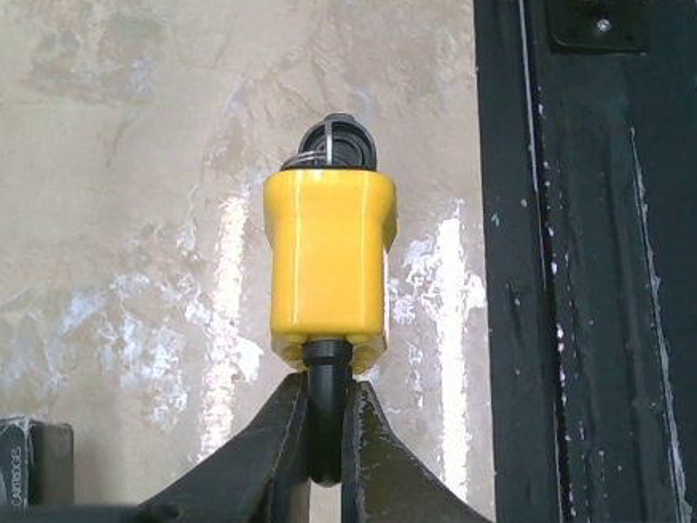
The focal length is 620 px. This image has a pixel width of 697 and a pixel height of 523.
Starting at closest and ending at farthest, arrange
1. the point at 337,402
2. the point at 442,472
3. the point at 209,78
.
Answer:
the point at 337,402 → the point at 442,472 → the point at 209,78

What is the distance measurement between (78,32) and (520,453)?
1.276ft

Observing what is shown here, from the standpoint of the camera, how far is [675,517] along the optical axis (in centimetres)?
32.6

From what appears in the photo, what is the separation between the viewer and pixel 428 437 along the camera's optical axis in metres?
0.342

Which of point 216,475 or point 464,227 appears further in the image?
point 464,227

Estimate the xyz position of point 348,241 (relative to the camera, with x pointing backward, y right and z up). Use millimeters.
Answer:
(-125, 0, 4)

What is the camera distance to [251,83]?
1.368 feet

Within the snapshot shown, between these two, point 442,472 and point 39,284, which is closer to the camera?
point 442,472

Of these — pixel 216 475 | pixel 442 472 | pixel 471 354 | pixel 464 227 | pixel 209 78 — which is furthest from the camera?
pixel 209 78

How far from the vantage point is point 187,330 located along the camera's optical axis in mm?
356

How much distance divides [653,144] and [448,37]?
0.156m

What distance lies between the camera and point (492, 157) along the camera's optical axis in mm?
409

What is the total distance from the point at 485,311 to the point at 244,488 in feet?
0.994

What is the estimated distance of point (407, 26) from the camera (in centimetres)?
44.0

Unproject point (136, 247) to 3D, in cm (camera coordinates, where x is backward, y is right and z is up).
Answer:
(-37.3, -12.6, 0.8)

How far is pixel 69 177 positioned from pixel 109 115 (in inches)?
1.91

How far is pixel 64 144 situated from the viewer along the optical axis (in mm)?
394

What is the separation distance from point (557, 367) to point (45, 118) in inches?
13.83

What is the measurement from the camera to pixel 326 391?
12.3 cm

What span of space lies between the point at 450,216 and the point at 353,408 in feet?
0.936

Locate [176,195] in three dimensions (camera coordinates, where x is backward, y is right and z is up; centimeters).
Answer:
(-38.6, -10.5, 4.0)

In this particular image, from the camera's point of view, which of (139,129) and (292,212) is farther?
(139,129)

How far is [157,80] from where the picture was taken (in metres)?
0.414
